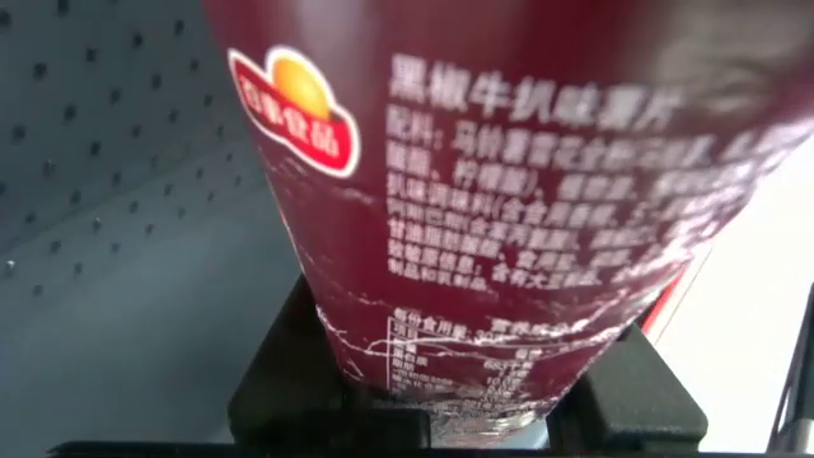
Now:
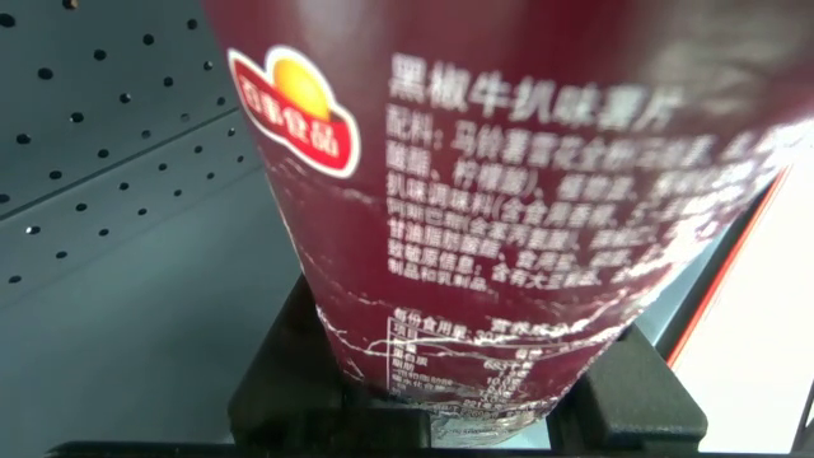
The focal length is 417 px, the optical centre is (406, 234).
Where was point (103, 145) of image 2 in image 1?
[115, 171]
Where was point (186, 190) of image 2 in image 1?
[189, 209]
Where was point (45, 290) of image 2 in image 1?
[60, 302]
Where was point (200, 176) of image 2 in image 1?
[202, 197]
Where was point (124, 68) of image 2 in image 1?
[134, 103]
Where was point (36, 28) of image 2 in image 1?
[60, 73]
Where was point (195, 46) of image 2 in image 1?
[197, 82]
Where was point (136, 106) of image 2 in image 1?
[144, 135]
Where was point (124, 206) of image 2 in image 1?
[132, 225]
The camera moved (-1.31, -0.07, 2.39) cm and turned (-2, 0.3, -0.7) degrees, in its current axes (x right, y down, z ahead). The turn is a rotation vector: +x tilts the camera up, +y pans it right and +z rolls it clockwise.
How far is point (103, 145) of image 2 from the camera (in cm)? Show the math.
In image 1: (115, 171)
Lens distortion: small
Without the rotation = (115, 171) rotated by (2, -0.3, 0.7) degrees = (111, 152)
Parallax in x = 111 - 103 = 8 px, too small to triangulate
Estimated depth ≈ 22.3 cm
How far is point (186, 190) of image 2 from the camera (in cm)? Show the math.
In image 1: (189, 209)
Lens distortion: small
Without the rotation = (189, 209) rotated by (2, -0.3, 0.7) degrees = (186, 192)
Parallax in y = 192 - 190 = 2 px, too small to triangulate
Estimated depth ≈ 27.3 cm
